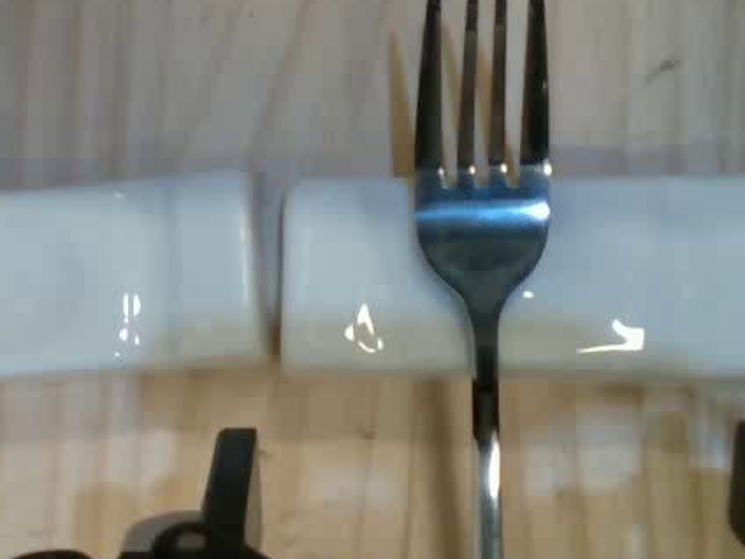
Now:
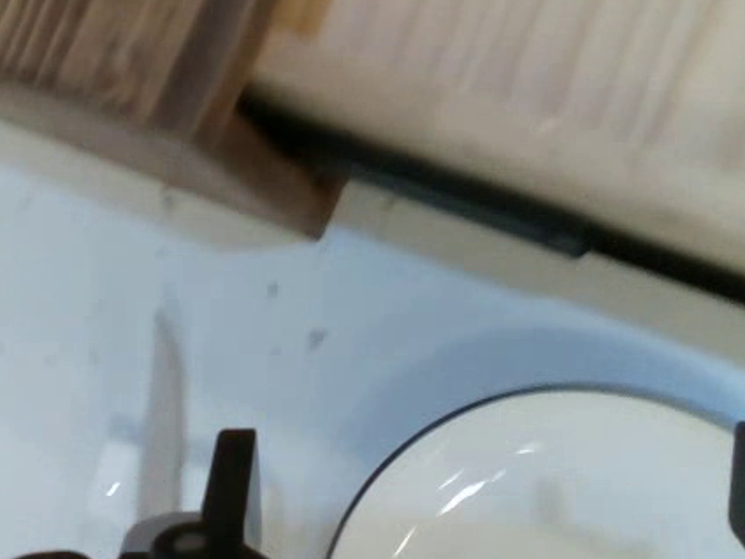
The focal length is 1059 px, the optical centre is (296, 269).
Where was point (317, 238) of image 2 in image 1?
out of view
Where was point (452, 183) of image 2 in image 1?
out of view
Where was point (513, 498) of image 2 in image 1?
out of view
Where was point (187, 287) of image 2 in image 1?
out of view
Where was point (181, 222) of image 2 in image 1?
out of view
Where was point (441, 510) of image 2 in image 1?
out of view
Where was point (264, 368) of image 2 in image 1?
out of view
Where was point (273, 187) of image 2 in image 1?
out of view
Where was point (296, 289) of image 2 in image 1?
out of view
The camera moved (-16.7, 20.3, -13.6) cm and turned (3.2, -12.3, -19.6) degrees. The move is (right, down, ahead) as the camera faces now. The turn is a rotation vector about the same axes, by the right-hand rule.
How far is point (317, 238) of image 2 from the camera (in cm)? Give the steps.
Match in image 1: out of view, so can't triangulate
Depth: about 42.4 cm
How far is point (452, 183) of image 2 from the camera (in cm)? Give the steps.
Match in image 1: out of view, so can't triangulate
Depth: about 35.3 cm
